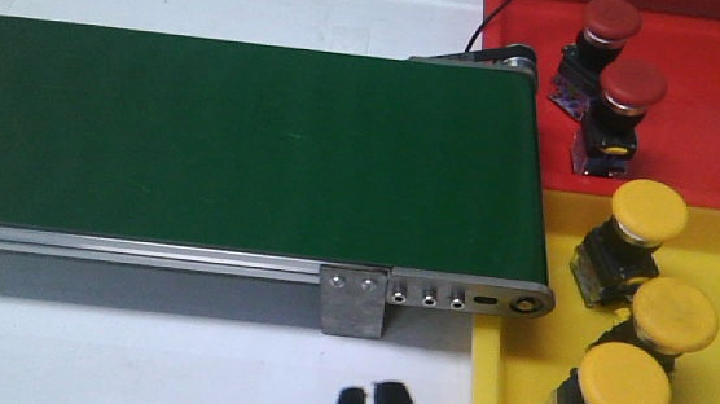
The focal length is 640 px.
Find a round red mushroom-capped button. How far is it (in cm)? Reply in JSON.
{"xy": [631, 82], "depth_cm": 37.4}
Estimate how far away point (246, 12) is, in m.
0.517
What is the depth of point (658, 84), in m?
0.374
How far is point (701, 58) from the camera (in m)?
0.513
